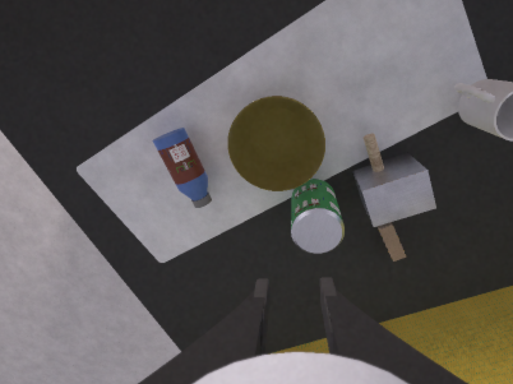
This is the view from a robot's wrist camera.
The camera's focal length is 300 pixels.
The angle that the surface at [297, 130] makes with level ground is 1°.
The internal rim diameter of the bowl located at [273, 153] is 13.4 cm.
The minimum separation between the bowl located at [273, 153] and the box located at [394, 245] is 16.4 cm.
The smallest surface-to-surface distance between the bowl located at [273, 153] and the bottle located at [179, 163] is 6.3 cm.
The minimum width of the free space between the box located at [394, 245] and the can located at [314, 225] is 8.3 cm.
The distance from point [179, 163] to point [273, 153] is 14.4 cm.
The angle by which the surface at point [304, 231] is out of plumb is 90°.
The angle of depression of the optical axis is 64°.
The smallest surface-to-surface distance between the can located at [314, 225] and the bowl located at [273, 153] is 1.9 cm.
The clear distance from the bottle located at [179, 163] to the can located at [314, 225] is 13.2 cm.
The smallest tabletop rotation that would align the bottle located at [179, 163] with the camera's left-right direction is 69°.
